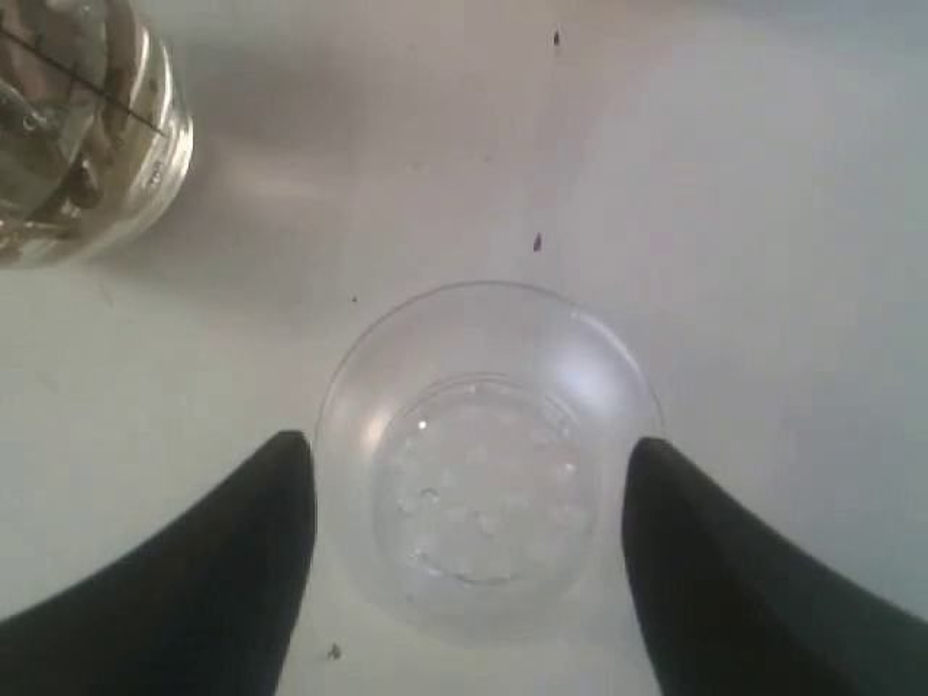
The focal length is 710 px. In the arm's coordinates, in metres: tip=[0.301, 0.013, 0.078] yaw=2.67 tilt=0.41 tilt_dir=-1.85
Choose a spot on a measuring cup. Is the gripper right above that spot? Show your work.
Measuring cup: at (94, 119)
Going straight down, the gripper lands at: (486, 453)
Error right in the picture ≈ -0.085 m
Error up in the picture ≈ 0.076 m
Picture right, in the arm's axes = (cos(yaw), sin(yaw)) = (cos(2.67), sin(2.67)) = (-0.891, 0.454)
Picture up, in the arm's axes = (-sin(yaw), cos(yaw)) = (-0.454, -0.891)
Move = error right · picture right + error up · picture up = -0.085 · (-0.891, 0.454) + 0.076 · (-0.454, -0.891) = (0.041, -0.106) m
New position = tip + move = (0.301, 0.013) + (0.041, -0.106) = (0.342, -0.093) m
Distance to move = √(0.041² + (-0.106)²) = 0.114 m
Lined up (within 0.02 m)? 0.114 ≥ 0.02, so no
